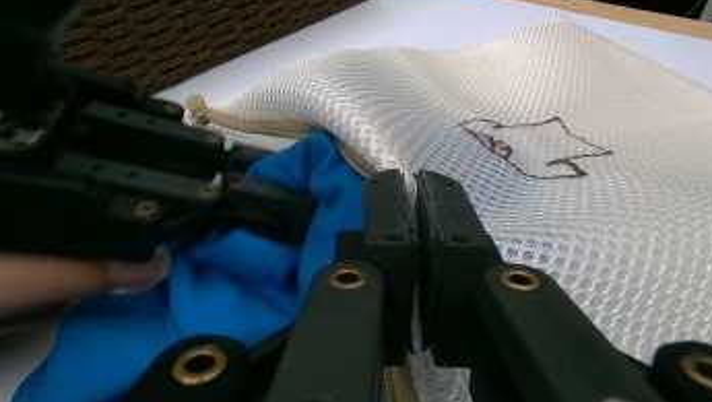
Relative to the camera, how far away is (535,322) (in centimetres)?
6.1

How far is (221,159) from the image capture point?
185mm

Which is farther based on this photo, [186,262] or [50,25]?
[186,262]

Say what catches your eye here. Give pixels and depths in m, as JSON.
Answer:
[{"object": "blue cloth", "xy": [232, 285], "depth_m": 0.165}]

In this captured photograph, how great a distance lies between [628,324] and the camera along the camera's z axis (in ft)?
0.414

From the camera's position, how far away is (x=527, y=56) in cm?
28.0

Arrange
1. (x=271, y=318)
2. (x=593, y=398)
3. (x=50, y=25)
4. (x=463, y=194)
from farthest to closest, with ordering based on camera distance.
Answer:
(x=271, y=318) > (x=50, y=25) > (x=463, y=194) > (x=593, y=398)

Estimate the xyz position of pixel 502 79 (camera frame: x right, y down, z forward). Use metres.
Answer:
(0.087, -0.072, 0.261)

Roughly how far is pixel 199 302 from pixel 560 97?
224mm

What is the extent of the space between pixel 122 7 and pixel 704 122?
382 mm

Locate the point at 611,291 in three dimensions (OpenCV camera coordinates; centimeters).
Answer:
(7.8, 2.8, 13.4)

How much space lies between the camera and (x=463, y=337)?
80 millimetres

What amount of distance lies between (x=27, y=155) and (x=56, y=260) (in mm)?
35

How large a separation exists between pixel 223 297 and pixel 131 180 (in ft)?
0.168

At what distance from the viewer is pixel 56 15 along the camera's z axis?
0.127 metres

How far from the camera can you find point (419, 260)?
93 millimetres

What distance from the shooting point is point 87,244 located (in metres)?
0.138
